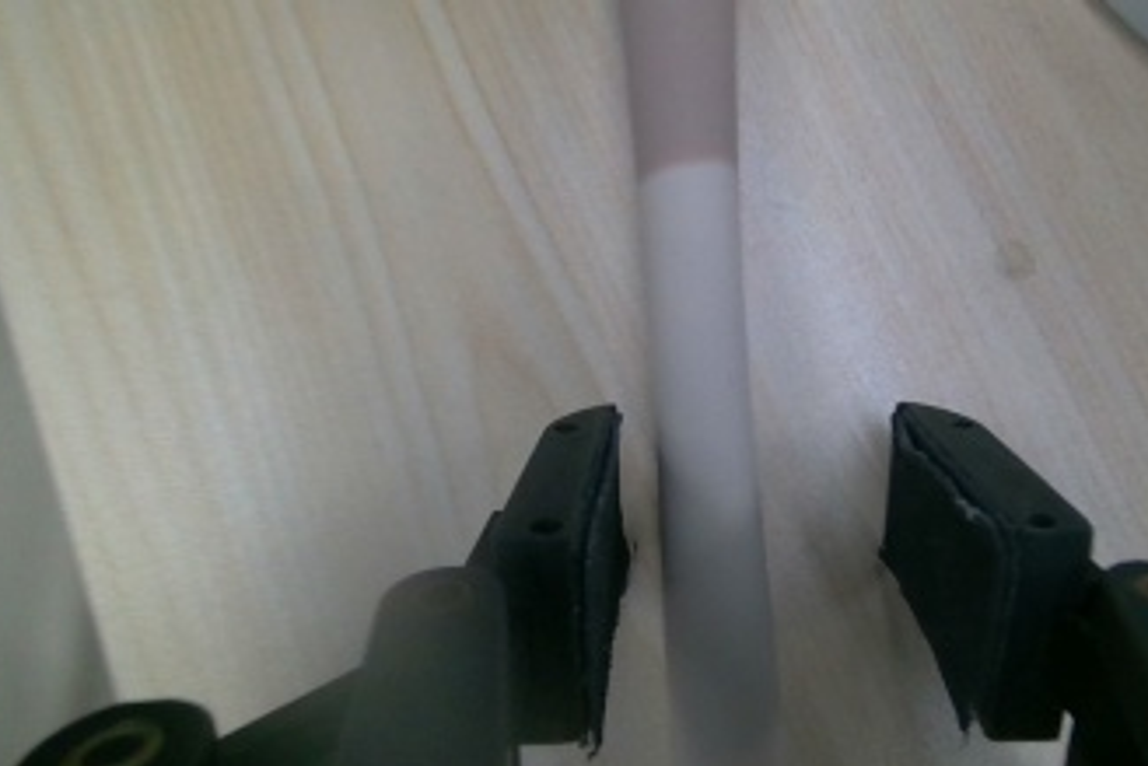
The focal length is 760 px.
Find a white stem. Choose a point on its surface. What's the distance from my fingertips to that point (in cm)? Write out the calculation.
Where the fingertips would meet: at (748, 463), depth: about 11.2 cm
White stem: at (701, 351), depth: about 11.5 cm
Forward = object depth - fingertip depth = 11.5 - 11.2 = 0.3 cm
Right of the fingertips: about -0.7 cm
Down from the fingertips: about -1.7 cm
Distance = sqrt(forward^2 + right^2 + down^2) = sqrt(0.3^2 + (-0.7)^2 + (-1.7)^2) = 1.9 cm
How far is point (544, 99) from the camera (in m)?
0.12
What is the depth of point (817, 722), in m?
0.11
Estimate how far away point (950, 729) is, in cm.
10.6
